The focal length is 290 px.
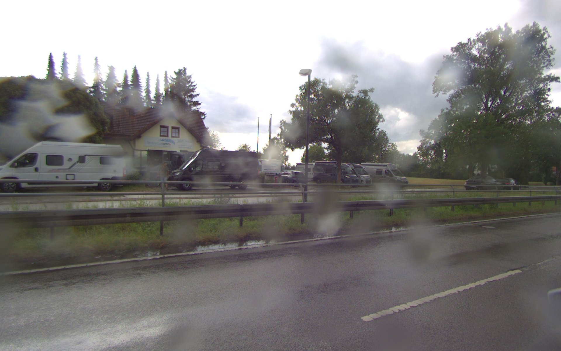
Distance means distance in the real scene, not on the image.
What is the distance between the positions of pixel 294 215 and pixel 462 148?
147 feet

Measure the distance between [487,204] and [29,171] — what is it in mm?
22750

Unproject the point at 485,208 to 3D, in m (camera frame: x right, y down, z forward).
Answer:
(9.05, 1.33, 12.86)

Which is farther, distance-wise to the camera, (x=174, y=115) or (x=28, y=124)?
(x=174, y=115)

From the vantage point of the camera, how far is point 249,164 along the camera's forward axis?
2246cm

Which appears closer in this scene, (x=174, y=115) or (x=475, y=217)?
(x=475, y=217)

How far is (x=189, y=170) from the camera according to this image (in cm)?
1908

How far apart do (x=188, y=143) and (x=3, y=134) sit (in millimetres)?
16351

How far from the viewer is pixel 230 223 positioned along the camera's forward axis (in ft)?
25.3

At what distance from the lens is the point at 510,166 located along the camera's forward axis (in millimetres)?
56334

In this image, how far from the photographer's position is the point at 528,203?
17.5 meters

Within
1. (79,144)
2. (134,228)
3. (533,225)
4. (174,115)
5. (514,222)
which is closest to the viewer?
(134,228)

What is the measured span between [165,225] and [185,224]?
51cm

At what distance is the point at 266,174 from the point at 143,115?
16714mm

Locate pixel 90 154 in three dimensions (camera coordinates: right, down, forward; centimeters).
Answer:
(-1064, -123, 1591)

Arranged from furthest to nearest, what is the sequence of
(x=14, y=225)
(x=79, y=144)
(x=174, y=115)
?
(x=174, y=115) → (x=79, y=144) → (x=14, y=225)

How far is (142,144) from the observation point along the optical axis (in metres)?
29.1

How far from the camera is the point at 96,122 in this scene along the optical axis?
20.3 metres

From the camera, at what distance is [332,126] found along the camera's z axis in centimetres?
2456

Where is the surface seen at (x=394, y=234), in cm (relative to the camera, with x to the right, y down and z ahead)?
(399, 195, 1027)

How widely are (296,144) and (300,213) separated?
1990 cm

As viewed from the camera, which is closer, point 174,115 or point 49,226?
point 49,226

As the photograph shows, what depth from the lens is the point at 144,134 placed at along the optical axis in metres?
29.2
